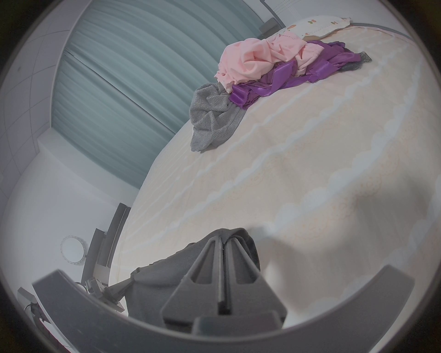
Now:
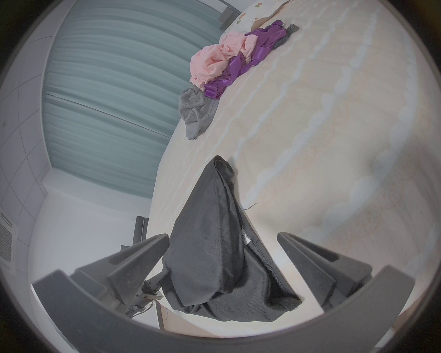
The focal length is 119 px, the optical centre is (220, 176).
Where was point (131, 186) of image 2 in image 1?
[122, 171]
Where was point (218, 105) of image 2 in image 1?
[243, 117]
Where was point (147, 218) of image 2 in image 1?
[128, 209]
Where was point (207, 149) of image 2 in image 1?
[215, 181]
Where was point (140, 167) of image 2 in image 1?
[136, 154]
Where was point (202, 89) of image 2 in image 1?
[228, 90]
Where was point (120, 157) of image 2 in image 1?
[118, 138]
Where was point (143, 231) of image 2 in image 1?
[122, 220]
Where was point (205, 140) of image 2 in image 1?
[214, 162]
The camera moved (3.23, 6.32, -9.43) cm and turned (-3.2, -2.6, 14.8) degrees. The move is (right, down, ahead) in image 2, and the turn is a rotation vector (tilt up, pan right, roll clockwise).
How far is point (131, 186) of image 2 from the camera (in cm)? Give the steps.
Same point in image 1: (122, 171)
Lens distortion: too large to triangulate
Estimated depth ≈ 209.5 cm
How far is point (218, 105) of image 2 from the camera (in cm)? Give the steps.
Same point in image 1: (243, 117)
Lens distortion: too large to triangulate
Estimated depth ≈ 33.0 cm
